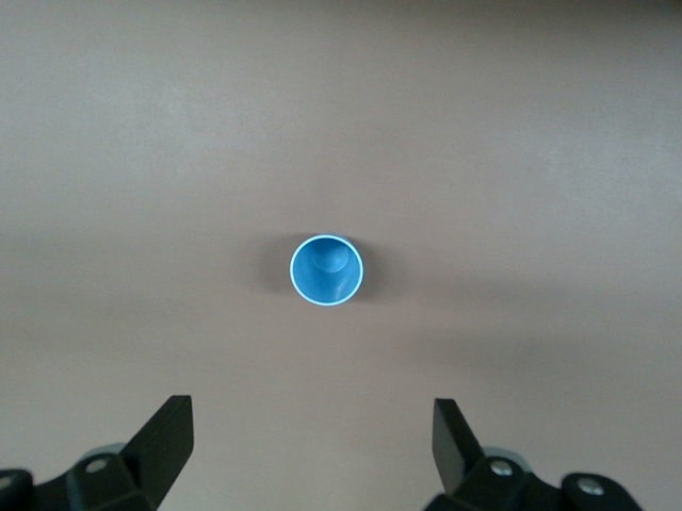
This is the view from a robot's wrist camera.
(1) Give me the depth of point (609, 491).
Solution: ~3.6 in
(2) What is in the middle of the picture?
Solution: A blue cup
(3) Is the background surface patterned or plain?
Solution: It is plain, with soft shadows and no printed pattern.
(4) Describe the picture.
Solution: An open blue cup sits on a plain greyish-beige surface, with two black gripper fingers at the bottom left and bottom right.
